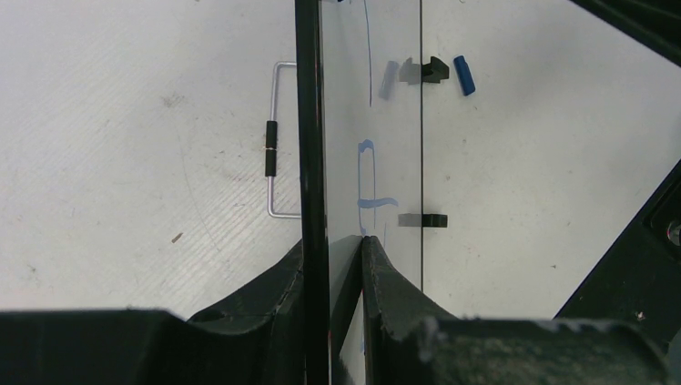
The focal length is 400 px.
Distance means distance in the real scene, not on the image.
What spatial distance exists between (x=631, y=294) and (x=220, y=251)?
0.449m

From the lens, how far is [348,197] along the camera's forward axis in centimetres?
12.6

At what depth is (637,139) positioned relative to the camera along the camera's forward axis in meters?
0.439

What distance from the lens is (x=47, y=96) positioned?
365mm

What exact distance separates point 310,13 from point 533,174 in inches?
15.45

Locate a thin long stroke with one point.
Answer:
[370,61]

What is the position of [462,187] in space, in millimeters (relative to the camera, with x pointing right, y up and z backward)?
(129, 6, -411)

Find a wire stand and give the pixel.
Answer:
[271,138]

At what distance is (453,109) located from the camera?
41.3 centimetres

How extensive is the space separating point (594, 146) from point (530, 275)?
164mm

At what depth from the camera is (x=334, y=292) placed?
106mm

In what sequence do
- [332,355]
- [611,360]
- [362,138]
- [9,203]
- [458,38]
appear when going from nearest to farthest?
[611,360] < [332,355] < [362,138] < [9,203] < [458,38]

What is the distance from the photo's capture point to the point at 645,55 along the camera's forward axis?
445 mm

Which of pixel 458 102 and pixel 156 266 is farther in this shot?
pixel 458 102

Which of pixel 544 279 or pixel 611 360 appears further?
pixel 544 279

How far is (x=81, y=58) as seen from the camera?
0.369 m

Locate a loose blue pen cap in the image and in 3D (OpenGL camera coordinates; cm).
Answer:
(463, 75), at (12.9, 12.3, -40.7)

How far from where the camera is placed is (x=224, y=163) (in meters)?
0.381

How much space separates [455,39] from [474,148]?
0.388 ft

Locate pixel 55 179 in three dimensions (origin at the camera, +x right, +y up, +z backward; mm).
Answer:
(-257, 12, -363)
